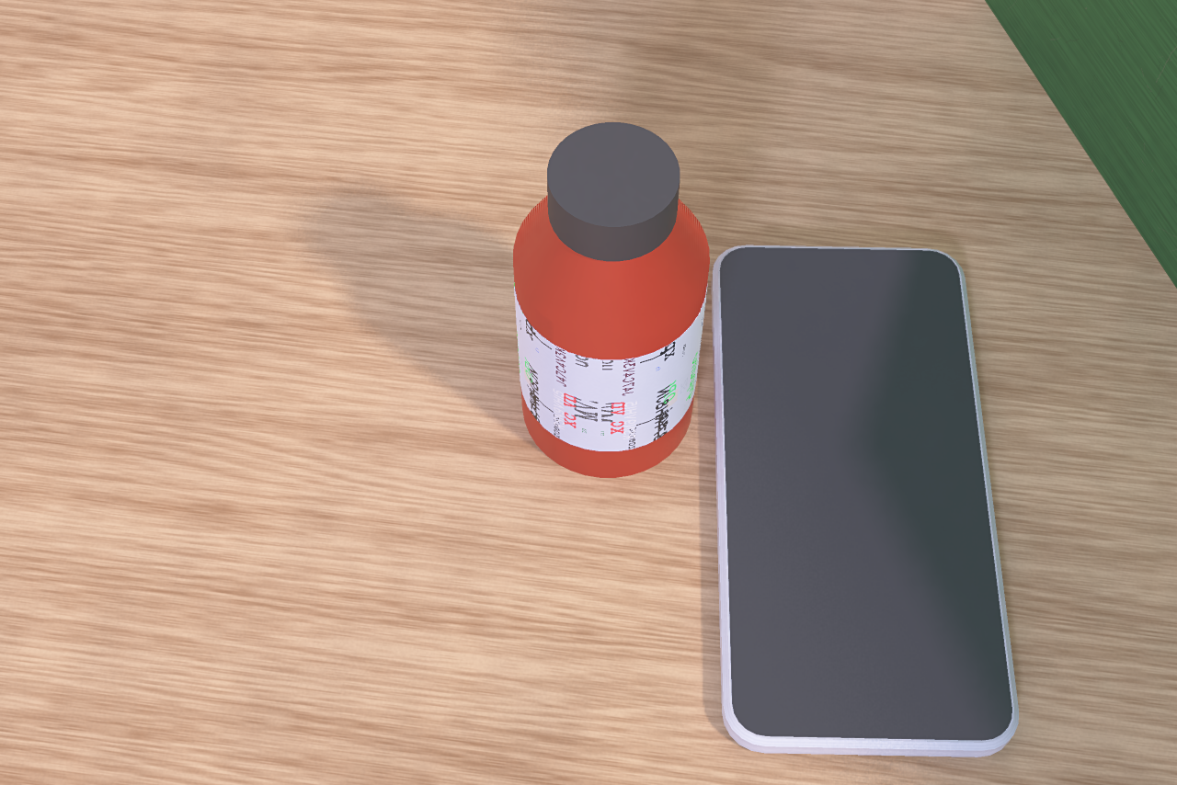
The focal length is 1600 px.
**Please tell me the depth of the phone at pixel (855, 507) as seen from the camera.**
Around 0.421 m.

**Tell which is farther away: the spot at pixel (267, 482) or the spot at pixel (582, 142).**
The spot at pixel (267, 482).

**Along the viewing direction, how far away is the bottle at pixel (610, 303)?**
Around 0.370 m.

**the spot at pixel (891, 354) further than 0.25 m from cam**
Yes.

**The phone at pixel (855, 507) and the bottle at pixel (610, 303): distance?**
Around 0.097 m.

**For this image, is the camera closer to the spot at pixel (855, 273) or not, when compared with the spot at pixel (264, 784)?**
No.

**For this image, is the spot at pixel (691, 687) less than 0.2 m away from the camera?**
No.

**Find the depth of the spot at pixel (119, 699).**
Around 0.402 m.

